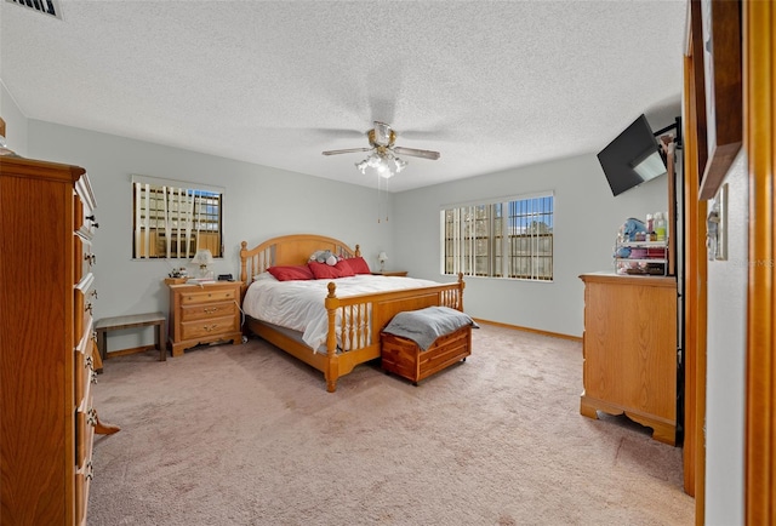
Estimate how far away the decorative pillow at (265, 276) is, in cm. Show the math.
Opposite edges: (253, 280), (277, 279)
True size ≈ 33.8 cm
Size in pixels = √((277 - 253)² + (280 - 279)²) = 24 px
Focal length ≈ 310 px
Distance = focal length × true size / size in pixels = 310 × 33.8 / 24 = 436.6 cm
